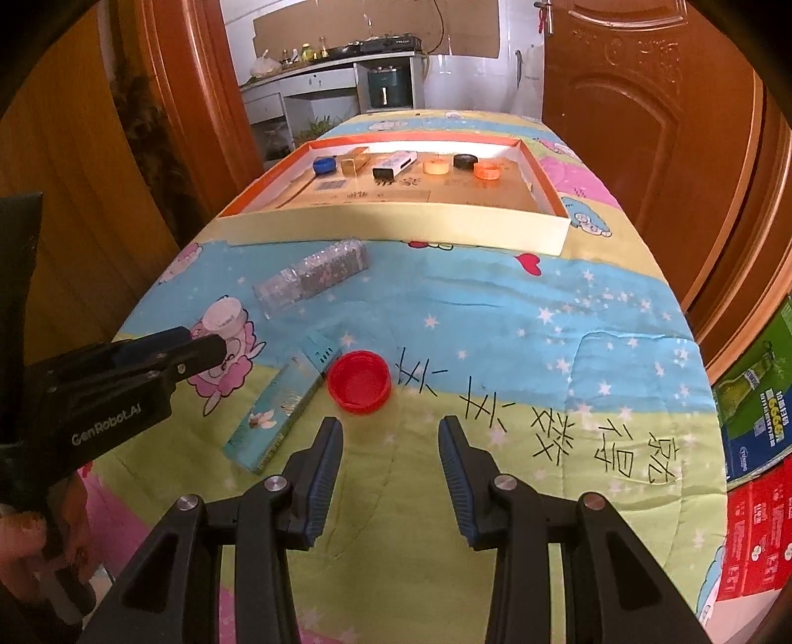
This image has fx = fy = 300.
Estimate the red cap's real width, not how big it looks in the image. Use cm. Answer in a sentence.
For the red cap, the width is 3.1 centimetres.
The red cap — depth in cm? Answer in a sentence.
The camera is separated from the red cap by 15.1 centimetres.
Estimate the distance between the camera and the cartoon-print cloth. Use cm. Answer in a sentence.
The range from the camera to the cartoon-print cloth is 14.6 centimetres.
